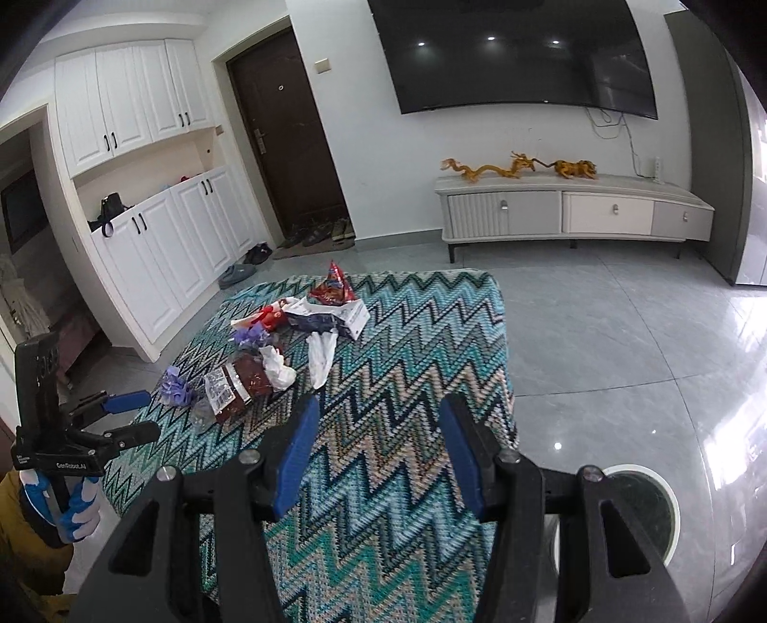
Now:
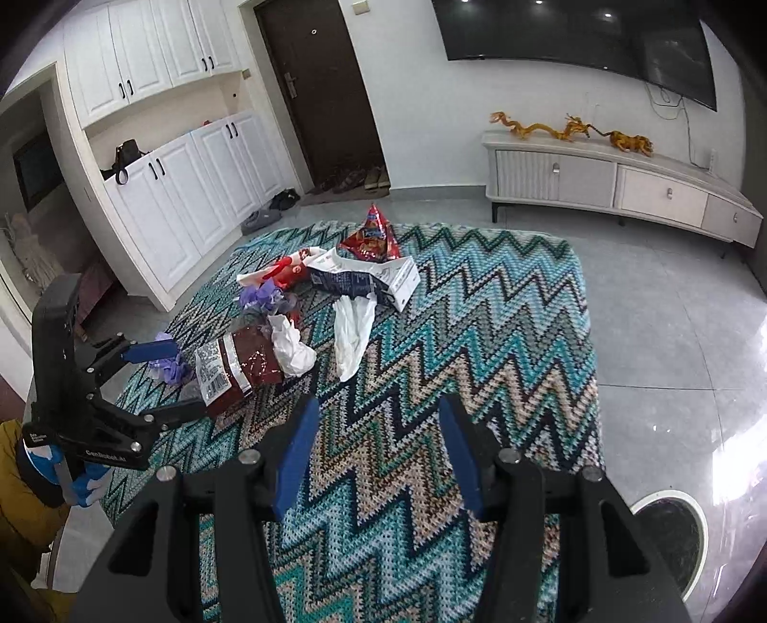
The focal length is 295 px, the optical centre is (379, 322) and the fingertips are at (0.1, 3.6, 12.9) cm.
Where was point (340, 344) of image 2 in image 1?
[313, 364]
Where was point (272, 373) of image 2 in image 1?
[265, 387]
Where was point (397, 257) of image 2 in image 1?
[352, 300]
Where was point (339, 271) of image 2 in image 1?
[310, 314]
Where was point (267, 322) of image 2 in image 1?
[258, 353]
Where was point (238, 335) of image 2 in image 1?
[236, 363]
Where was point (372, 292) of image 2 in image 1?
[334, 327]
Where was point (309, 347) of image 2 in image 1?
[291, 368]
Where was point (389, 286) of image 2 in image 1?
[345, 321]
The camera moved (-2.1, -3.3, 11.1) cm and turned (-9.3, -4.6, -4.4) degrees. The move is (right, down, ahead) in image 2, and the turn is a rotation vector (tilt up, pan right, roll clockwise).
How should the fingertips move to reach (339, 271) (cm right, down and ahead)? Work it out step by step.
In image 1: (310, 314)
Lens distortion: too large to triangulate
Depth by eye ≈ 33.1 cm
Right of the camera = (x - centre x) · depth / focal length = (339 - 379) · 33.1 / 295 = -4.5 cm
Down from the camera = (y - centre y) · depth / focal length = (271 - 322) · 33.1 / 295 = -5.7 cm
Offset = (right, down, depth) - fingertips = (-4.5, -5.7, 33.1) - (0.1, 3.6, 12.9) = (-4.6, -9.3, 20.2) cm
Would the fingertips close on that exact spot? no
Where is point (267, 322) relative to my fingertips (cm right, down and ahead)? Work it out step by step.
In image 1: (258, 353)
Lens distortion: too large to triangulate
Depth by eye ≈ 32.2 cm
Right of the camera ≈ -12.9 cm
Down from the camera ≈ -0.1 cm
Offset = (right, down, depth) - fingertips = (-12.9, -0.1, 32.2) - (0.1, 3.6, 12.9) = (-13.0, -3.7, 19.3) cm
Would the fingertips close on that exact spot? no
